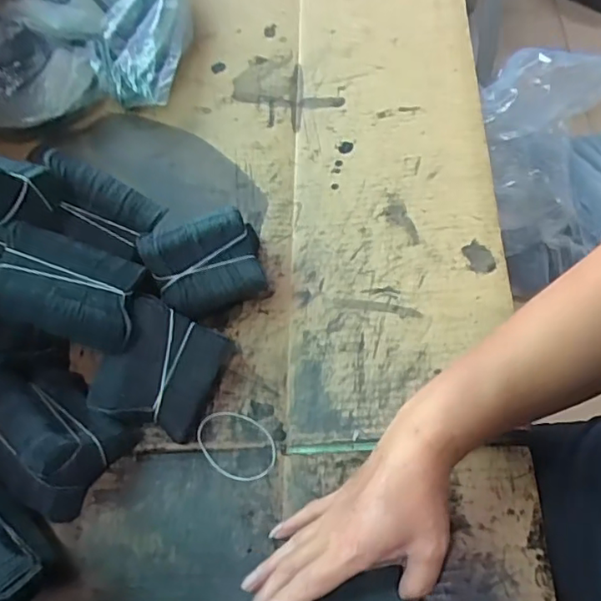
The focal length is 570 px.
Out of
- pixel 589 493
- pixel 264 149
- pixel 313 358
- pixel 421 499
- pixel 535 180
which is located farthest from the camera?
pixel 535 180

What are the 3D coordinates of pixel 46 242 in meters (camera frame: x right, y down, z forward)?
(-0.177, -0.038, 0.446)

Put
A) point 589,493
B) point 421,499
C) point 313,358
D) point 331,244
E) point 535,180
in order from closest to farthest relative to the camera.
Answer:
point 421,499 → point 589,493 → point 313,358 → point 331,244 → point 535,180

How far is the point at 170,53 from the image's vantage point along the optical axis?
0.678m

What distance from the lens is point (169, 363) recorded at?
0.454 metres

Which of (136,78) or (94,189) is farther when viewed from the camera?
(136,78)

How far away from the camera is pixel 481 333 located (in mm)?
469

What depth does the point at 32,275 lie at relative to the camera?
0.432m

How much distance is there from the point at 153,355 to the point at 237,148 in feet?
0.919

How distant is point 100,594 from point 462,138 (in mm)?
517

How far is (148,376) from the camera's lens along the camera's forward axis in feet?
1.456

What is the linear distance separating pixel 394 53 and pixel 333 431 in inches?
17.94

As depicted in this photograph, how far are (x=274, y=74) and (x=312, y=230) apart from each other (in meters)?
0.237

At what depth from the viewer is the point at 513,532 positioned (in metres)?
0.393

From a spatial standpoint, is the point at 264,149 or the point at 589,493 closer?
the point at 589,493

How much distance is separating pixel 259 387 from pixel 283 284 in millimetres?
108

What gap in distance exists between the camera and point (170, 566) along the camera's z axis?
41.6cm

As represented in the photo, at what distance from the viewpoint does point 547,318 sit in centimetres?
34.6

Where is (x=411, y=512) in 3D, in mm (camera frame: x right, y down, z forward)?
(67, 131, 333)

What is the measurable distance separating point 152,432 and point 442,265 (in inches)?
11.34

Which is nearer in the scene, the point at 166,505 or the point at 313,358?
the point at 166,505

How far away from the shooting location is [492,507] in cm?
40.4

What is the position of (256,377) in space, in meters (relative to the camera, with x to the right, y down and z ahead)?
(-0.036, 0.067, 0.491)
